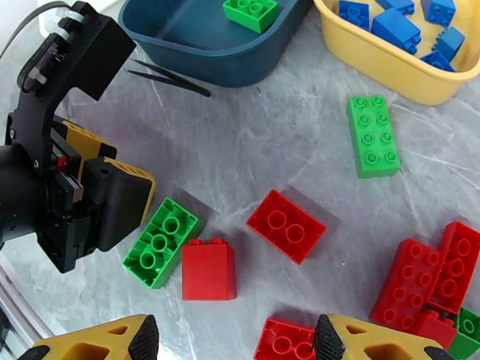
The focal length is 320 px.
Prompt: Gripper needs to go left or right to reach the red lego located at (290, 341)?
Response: Right

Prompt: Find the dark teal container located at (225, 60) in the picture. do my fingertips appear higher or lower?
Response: Lower

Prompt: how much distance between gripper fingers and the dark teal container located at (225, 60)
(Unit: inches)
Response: 7.7 inches

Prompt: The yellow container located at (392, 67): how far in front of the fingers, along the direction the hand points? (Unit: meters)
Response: 0.175 meters

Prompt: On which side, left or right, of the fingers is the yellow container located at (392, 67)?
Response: Right

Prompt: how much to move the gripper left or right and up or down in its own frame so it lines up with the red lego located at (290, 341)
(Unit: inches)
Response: Right 1.4 inches, then down 4.0 inches

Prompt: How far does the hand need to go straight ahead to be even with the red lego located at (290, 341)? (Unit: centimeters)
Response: 5.8 centimeters

